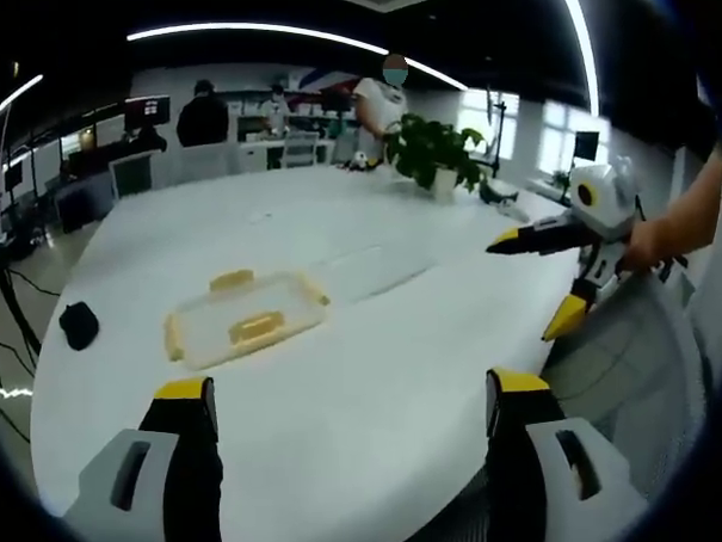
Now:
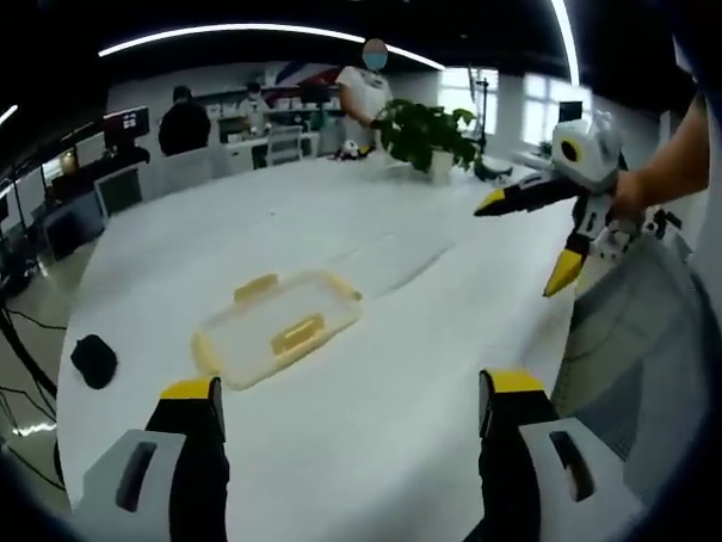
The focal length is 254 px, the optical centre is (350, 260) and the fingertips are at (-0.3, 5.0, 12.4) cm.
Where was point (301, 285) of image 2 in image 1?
[274, 284]
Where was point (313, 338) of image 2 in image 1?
[272, 333]
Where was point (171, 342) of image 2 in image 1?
[148, 319]
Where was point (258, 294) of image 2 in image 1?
[233, 287]
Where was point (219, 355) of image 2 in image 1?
[185, 336]
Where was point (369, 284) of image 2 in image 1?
[343, 291]
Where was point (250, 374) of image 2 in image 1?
[208, 357]
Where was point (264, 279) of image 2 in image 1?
[239, 274]
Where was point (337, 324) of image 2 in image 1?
[298, 323]
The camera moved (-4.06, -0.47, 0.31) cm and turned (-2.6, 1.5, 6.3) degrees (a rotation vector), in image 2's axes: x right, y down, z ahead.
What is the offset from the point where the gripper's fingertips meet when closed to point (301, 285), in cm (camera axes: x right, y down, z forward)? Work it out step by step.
Same point in image 1: (274, 284)
Lens distortion: small
With the camera's turn undone = (274, 284) rotated by (2.6, -1.5, -6.3) degrees = (270, 281)
Parallax in x = 270 - 301 = -31 px
Pixels from centre = 270 - 350 = -80 px
Depth = (focal length × move right - pixels from centre × move ahead) / parallax = (254 × (-4.06) - (-80) × 0.31) / (-31) = (-1031.24 - (-24.8)) / (-31) = -1006.44 / (-31) = 32.5 cm
Right of the camera ≈ -6.5 cm
Down from the camera ≈ 3.3 cm
From the fingertips = (right, down, depth) - fingertips = (-6.5, 3.3, 32.5) - (-0.3, 5.0, 12.4) = (-6.2, -1.7, 20.1) cm
Between the fingers? no
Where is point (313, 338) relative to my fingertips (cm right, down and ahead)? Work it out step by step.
Same point in image 1: (272, 333)
Lens distortion: too large to triangulate
Depth ≈ 23.9 cm
Right of the camera ≈ -3.7 cm
Down from the camera ≈ 7.7 cm
From the fingertips = (right, down, depth) - fingertips = (-3.7, 7.7, 23.9) - (-0.3, 5.0, 12.4) = (-3.4, 2.7, 11.5) cm
Between the fingers? no
